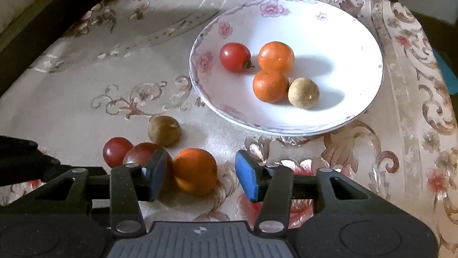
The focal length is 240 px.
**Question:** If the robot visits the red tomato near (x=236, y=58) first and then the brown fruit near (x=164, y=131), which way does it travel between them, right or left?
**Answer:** left

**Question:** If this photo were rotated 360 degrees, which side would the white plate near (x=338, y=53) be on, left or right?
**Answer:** right

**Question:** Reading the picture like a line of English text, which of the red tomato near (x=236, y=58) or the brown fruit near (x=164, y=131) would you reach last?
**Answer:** the red tomato

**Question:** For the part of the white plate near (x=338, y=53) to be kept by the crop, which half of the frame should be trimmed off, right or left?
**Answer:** left

